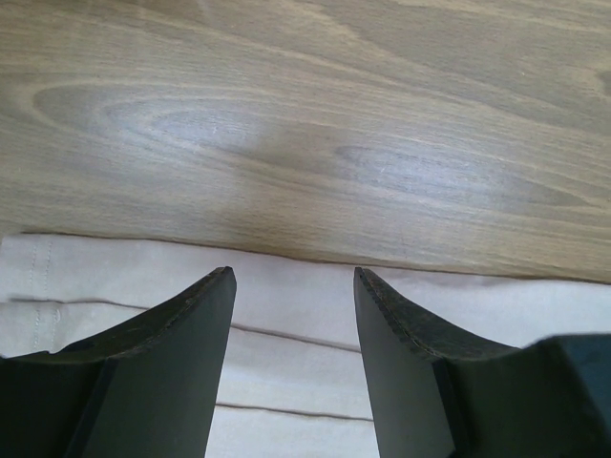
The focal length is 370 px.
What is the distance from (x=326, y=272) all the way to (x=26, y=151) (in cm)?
16.7

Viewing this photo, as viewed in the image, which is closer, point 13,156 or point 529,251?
point 13,156

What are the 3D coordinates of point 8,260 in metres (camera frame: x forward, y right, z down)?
(0.194, -0.158, 0.014)

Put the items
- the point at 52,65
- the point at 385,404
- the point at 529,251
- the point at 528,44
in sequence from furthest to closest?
1. the point at 529,251
2. the point at 528,44
3. the point at 52,65
4. the point at 385,404

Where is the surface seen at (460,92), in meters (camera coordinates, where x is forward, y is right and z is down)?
(0.202, 0.083, -0.078)

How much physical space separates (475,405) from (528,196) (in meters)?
0.203

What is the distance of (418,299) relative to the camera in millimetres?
220

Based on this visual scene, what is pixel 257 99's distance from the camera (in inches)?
7.57

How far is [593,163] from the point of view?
218 millimetres

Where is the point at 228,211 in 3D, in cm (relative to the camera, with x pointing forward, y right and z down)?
(20.1, -4.3, -1.2)

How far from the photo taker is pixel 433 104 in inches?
7.95

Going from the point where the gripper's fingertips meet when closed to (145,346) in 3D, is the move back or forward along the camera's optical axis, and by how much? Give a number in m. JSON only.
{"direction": "back", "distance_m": 0.076}

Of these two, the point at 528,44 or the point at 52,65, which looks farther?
the point at 528,44

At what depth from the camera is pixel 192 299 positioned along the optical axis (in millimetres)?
107

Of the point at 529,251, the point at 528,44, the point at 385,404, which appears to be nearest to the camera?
the point at 385,404

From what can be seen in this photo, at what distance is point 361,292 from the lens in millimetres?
132

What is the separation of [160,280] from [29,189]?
8.0 cm

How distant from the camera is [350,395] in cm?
22.9

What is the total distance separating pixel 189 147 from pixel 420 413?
16.9 centimetres

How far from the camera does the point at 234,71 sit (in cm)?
18.9

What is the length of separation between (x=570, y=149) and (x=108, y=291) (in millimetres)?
274

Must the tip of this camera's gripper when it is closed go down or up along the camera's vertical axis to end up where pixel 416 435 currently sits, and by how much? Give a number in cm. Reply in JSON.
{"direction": "down", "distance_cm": 2.3}

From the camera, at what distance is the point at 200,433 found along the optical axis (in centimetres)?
10.4

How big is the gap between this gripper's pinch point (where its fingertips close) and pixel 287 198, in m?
0.065

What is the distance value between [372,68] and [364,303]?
132mm

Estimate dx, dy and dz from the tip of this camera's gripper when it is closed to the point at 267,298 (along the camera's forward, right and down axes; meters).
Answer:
(0.062, -0.017, 0.020)

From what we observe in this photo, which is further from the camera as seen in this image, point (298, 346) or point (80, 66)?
point (298, 346)
